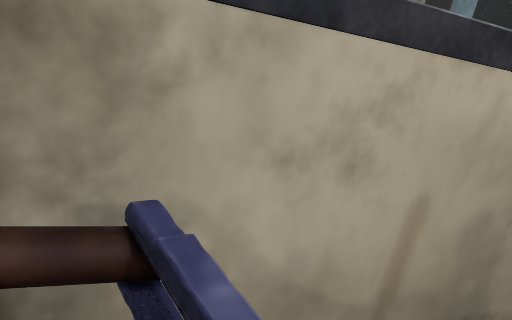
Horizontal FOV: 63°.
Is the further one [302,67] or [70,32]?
[302,67]

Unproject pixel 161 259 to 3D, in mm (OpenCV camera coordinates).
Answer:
(-38, 40, 170)

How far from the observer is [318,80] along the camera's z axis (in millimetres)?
462

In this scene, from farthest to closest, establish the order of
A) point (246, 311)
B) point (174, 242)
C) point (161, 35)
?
point (161, 35), point (174, 242), point (246, 311)

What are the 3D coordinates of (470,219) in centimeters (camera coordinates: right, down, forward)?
(33.5, 9.3, 65.7)

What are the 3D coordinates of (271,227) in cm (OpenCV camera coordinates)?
(1.9, 8.3, 51.6)

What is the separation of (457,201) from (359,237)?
172 millimetres

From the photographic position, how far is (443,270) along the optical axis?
68.1 cm

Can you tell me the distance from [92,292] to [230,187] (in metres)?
0.19

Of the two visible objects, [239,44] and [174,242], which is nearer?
[174,242]

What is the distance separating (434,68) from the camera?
1.694ft

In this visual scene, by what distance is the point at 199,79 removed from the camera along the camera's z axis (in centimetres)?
41.2

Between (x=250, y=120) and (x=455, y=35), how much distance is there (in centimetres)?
27.7

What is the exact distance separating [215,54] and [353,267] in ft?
1.20

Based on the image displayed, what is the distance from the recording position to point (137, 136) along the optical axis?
41.1 cm

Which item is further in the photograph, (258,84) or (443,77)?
(443,77)

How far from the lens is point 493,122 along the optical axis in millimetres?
592

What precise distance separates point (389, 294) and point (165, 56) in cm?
49.6

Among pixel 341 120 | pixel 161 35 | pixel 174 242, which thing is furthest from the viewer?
pixel 341 120

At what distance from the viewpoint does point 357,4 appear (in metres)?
0.45

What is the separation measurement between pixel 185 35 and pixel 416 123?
317 millimetres

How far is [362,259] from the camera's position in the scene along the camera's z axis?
59.9 cm

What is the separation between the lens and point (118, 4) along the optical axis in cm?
36.1
